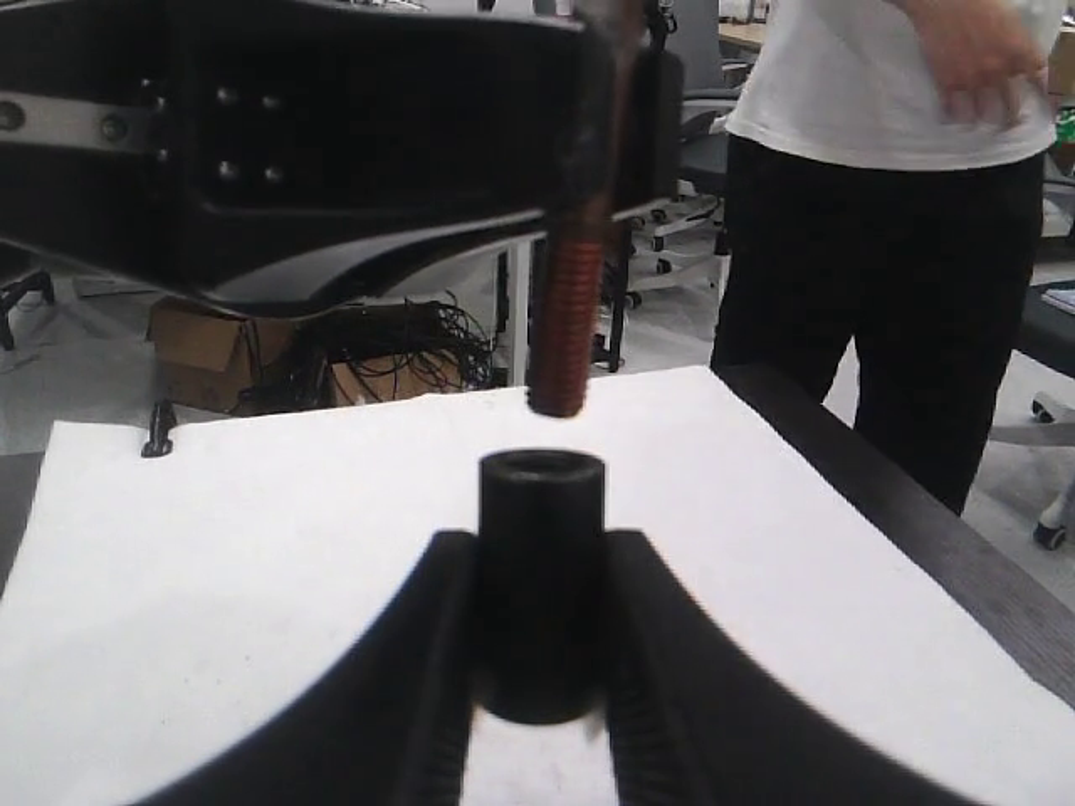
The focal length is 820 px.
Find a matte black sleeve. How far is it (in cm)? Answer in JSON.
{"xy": [541, 506], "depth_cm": 10.6}
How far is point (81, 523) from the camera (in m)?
0.601
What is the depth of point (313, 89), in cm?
12.7
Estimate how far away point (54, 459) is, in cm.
67.0
